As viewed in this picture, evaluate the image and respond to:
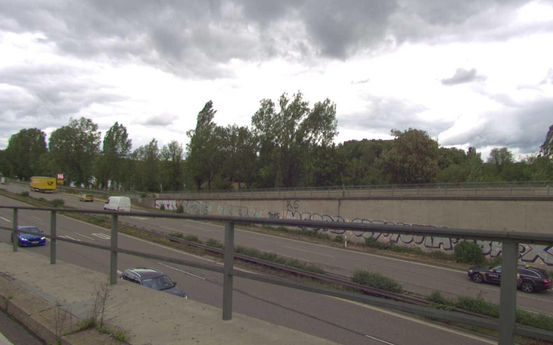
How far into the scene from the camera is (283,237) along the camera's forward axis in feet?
142

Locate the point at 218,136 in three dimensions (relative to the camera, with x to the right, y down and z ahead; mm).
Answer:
(-9841, -5921, 66936)

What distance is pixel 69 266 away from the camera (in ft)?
89.6

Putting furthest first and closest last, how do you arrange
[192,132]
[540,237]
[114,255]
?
[192,132] > [114,255] > [540,237]

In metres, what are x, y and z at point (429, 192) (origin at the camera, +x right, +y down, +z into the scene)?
(16.07, 2.03, 40.30)

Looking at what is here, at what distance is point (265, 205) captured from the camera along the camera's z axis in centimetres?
4863

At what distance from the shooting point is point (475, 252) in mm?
30548

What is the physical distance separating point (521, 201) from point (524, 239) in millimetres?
2823

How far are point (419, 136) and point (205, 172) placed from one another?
4389 centimetres

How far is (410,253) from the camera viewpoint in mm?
34586

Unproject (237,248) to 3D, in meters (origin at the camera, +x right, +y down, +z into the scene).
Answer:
(-2.90, 5.57, 29.51)

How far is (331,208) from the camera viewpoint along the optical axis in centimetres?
4128

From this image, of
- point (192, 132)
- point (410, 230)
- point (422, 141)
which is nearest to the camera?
point (410, 230)

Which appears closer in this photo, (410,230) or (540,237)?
(540,237)

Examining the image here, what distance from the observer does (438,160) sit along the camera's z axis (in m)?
45.6

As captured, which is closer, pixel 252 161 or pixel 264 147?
pixel 264 147

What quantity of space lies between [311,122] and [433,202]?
3200cm

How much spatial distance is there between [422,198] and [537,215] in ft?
28.8

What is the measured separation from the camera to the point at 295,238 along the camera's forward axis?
42329 mm

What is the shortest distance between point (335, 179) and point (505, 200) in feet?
84.2

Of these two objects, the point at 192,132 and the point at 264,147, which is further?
the point at 192,132

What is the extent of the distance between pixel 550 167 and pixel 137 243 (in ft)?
130

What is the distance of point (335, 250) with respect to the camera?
36588 mm
